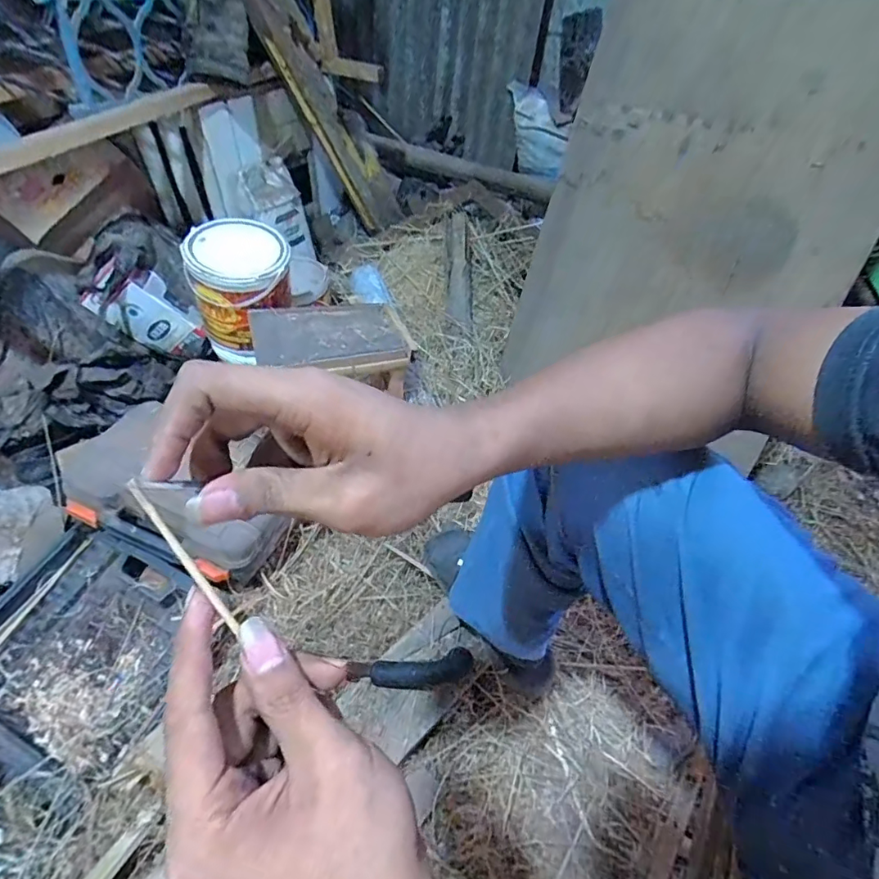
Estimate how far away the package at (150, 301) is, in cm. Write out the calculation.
Endpoints: (95, 274), (203, 344)
Actual size ≈ 28.0 cm
Size in pixels = √((203 − 95)² + (344 − 274)²) = 129 px
Focal length ≈ 500 px
Distance from the camera = focal length × actual size ÷ size in pixels = 500 × 28.0 ÷ 129 = 108.5 cm
